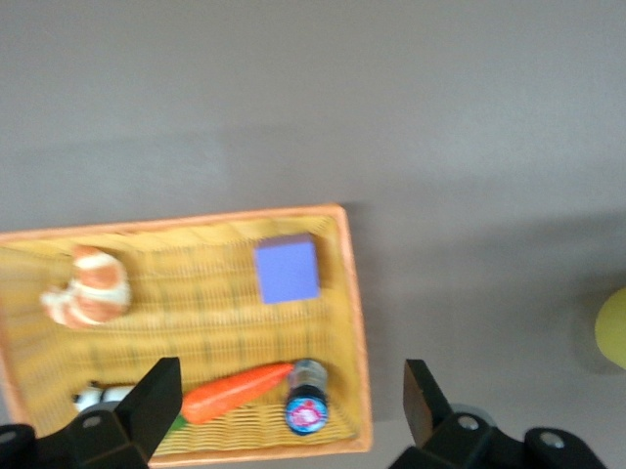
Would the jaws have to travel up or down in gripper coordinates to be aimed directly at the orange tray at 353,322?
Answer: Down.
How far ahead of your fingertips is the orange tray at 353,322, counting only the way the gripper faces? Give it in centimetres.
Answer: 23.3 cm.
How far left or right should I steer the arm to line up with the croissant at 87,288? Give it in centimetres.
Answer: Left by 23.9 cm.
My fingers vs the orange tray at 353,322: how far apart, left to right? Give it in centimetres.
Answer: Right by 4.9 cm.
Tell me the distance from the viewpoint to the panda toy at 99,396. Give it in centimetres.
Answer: 45.2 cm.
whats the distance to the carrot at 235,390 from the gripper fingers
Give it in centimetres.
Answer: 32.5 cm.
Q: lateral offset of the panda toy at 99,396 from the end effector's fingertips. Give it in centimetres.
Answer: Left by 25.1 cm.
